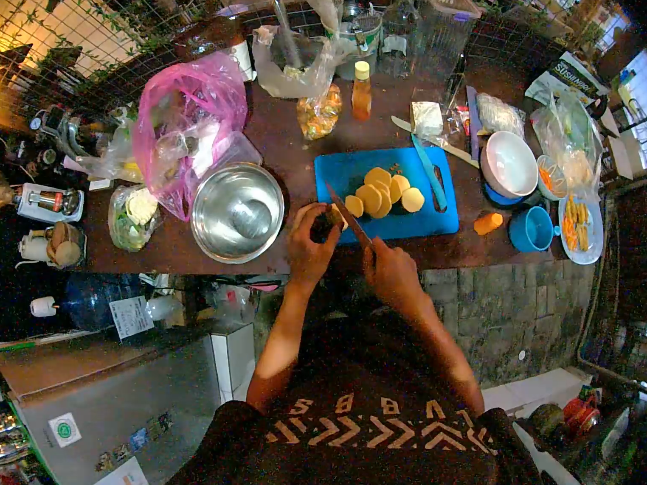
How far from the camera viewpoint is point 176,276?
3.246ft

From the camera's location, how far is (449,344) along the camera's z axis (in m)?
0.424

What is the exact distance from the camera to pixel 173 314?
1.013 m

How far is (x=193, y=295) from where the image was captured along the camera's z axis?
1.060 metres

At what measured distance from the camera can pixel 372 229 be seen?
1.724ft

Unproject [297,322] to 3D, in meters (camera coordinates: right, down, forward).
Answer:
(-0.044, 0.138, 0.434)

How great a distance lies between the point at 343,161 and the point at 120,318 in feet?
3.199

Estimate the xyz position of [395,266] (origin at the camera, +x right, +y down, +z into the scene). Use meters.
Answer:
(0.123, 0.040, 0.436)

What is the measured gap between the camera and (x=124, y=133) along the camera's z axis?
1.671ft

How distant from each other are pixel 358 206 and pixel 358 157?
4.39 inches

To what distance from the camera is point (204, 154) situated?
21.51 inches

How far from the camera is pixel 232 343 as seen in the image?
1136 millimetres

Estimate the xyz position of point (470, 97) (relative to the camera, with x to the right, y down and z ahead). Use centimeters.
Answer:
(37.8, -36.2, 50.7)

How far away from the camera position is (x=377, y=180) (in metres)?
0.495

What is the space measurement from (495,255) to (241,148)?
24.30 inches

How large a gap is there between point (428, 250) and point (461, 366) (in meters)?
0.247
